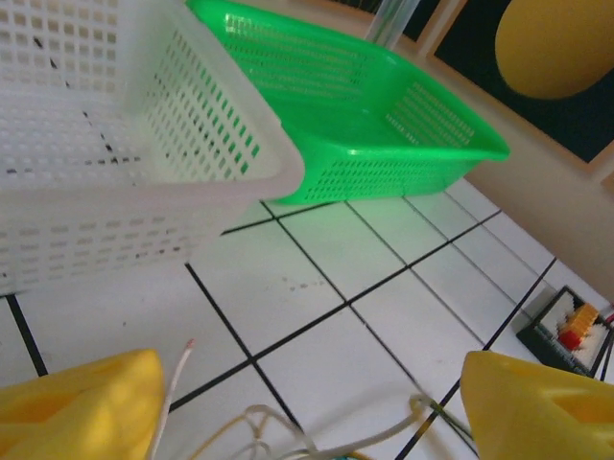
1. Which is farther away in this picture, point x=483, y=241 or point x=149, y=288?
point x=483, y=241
2. Not the pixel distance, the real one: how far is point x=294, y=55 from point x=472, y=94?
roughly 33.3 cm
3. What's the distance between point x=561, y=116 and point x=322, y=99?
roughly 35.8 cm
4. From where this photo was taken, how far away is point x=472, y=94?
roughly 63.8 cm
5. Tell me the distance from the viewpoint to point x=294, y=55.
roughly 48.8 cm
6. Point x=561, y=116: less than 96 cm from camera? (yes/no)
yes
7. Estimate how far from the lens point x=331, y=114 is.
roughly 54.7 cm
